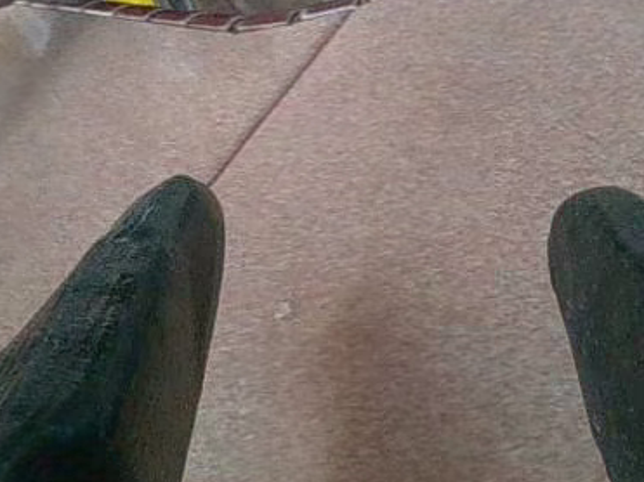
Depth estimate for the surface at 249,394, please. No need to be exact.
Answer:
13 cm
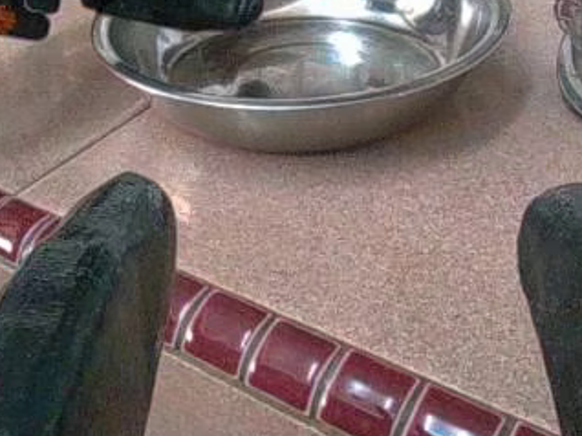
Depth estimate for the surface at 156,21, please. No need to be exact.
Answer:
26 cm
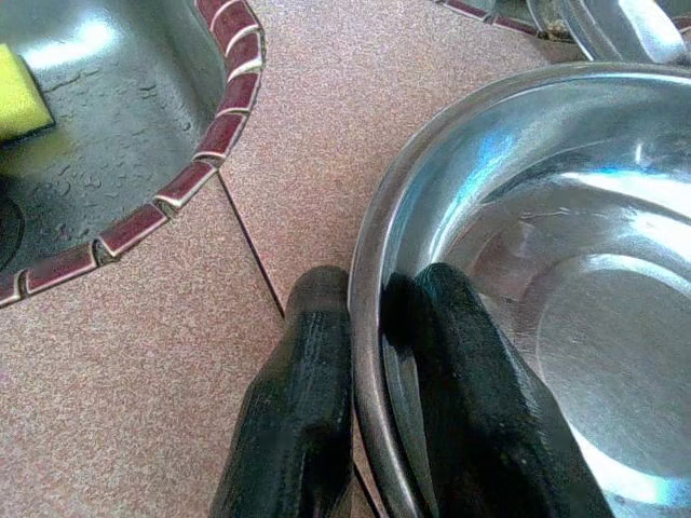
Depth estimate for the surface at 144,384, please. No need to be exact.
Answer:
10 cm
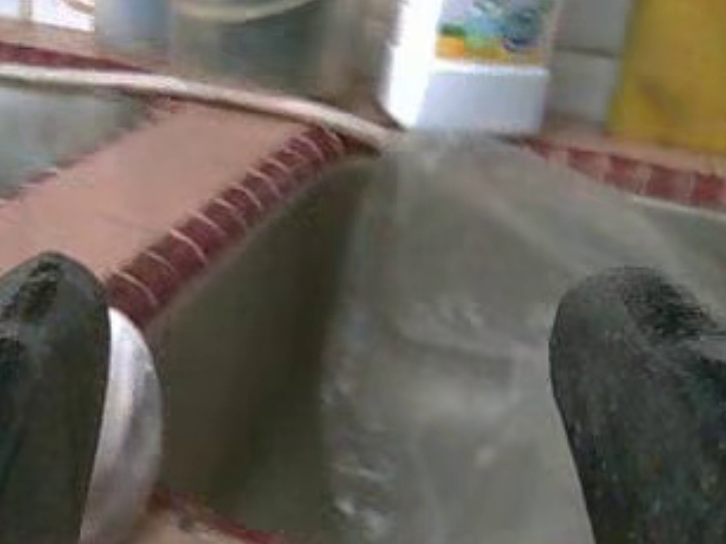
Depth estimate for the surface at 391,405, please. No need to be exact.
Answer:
44 cm
